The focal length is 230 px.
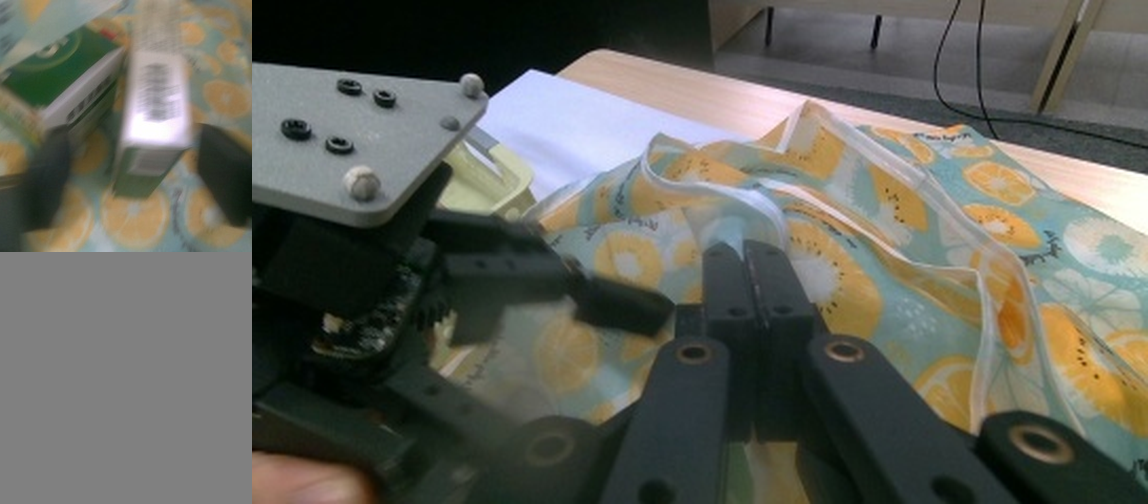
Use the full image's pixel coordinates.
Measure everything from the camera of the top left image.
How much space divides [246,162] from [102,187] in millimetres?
123

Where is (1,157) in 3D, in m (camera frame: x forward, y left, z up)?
(0.173, 0.098, -0.025)

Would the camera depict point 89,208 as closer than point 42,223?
No

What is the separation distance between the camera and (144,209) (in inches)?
6.77

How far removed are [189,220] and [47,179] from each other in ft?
0.456

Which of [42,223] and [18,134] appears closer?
[42,223]

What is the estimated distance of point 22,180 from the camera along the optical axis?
2.42 inches

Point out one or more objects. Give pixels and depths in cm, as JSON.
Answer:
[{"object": "green carton", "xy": [58, 87], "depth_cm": 12.2}, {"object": "white-topped carton", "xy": [156, 112], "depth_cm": 10.3}]

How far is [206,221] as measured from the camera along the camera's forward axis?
0.174 m

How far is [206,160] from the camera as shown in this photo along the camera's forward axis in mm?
88

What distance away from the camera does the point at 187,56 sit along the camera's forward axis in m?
0.269

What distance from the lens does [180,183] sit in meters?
0.186

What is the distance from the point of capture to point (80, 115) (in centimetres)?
14.4

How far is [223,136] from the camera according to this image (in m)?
0.084

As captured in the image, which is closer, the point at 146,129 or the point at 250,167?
the point at 250,167

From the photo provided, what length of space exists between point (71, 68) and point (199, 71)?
174 mm

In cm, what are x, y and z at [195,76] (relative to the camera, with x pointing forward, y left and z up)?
(25.3, -7.6, 5.4)

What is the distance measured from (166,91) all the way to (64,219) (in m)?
0.115
